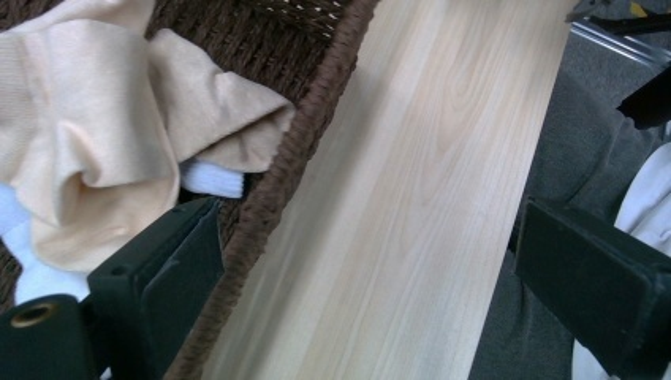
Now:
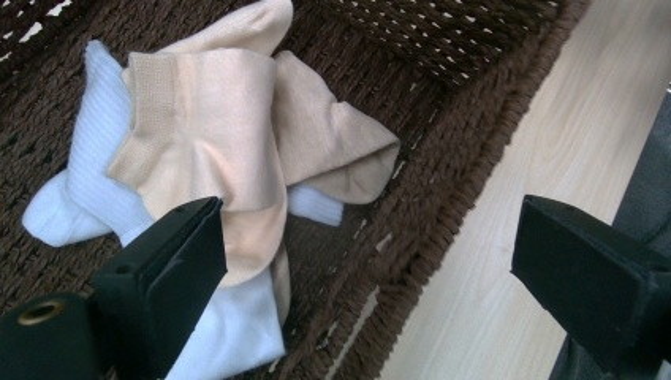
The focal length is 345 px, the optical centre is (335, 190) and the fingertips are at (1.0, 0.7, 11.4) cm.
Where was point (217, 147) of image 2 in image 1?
[79, 124]
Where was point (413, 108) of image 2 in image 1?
[311, 73]
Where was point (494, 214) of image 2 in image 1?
[409, 170]
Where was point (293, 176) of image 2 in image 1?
[184, 152]
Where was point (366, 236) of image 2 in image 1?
[254, 199]
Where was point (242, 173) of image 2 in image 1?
[105, 145]
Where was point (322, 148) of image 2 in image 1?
[206, 118]
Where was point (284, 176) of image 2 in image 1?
[174, 153]
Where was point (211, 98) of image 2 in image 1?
[63, 74]
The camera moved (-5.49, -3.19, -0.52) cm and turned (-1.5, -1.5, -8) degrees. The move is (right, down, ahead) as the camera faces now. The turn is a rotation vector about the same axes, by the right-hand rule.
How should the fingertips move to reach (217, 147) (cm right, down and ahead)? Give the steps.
In image 1: (79, 124)
Lens distortion: small
Corrected for the turn = (79, 124) rotated by (1.5, 1.5, 8) degrees = (103, 82)
Disparity in x = 103 − 217 = -114 px
Pixels from centre = 103 − 335 = -232 px
Depth = (focal length × move right − pixels from centre × move ahead) ÷ disparity = (345 × (-5.49) − (-232) × (-0.52)) ÷ (-114) = (-1894.05 − 120.64) ÷ (-114) = -2014.69 ÷ (-114) = 17.7 cm
Right of the camera = (x − centre x) × depth ÷ focal length = (217 − 335) × 17.7 ÷ 345 = -6.1 cm
Down from the camera = (y − centre y) × depth ÷ focal length = (147 − 190) × 17.7 ÷ 345 = -2.2 cm
From the fingertips = (right, down, depth) − fingertips = (-6.1, -2.2, 17.7) − (1.0, 0.7, 11.4) = (-7.1, -2.9, 6.3) cm
Between the fingers? no
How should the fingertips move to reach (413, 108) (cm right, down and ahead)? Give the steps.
In image 1: (311, 73)
Lens distortion: small
Corrected for the turn = (311, 73) rotated by (1.5, 1.5, 8) degrees = (337, 61)
Disparity in x = 337 − 413 = -76 px
Pixels from centre = 337 − 335 = 2 px
Depth = (focal length × move right − pixels from centre × move ahead) ÷ disparity = (345 × (-5.49) − 2 × (-0.52)) ÷ (-76) = (-1894.05 − (-1.04)) ÷ (-76) = -1893.01 ÷ (-76) = 24.9 cm
Right of the camera = (x − centre x) × depth ÷ focal length = (413 − 335) × 24.9 ÷ 345 = 5.6 cm
Down from the camera = (y − centre y) × depth ÷ focal length = (108 − 190) × 24.9 ÷ 345 = -5.9 cm
From the fingertips = (right, down, depth) − fingertips = (5.6, -5.9, 24.9) − (1.0, 0.7, 11.4) = (4.6, -6.6, 13.5) cm
Between the fingers? no
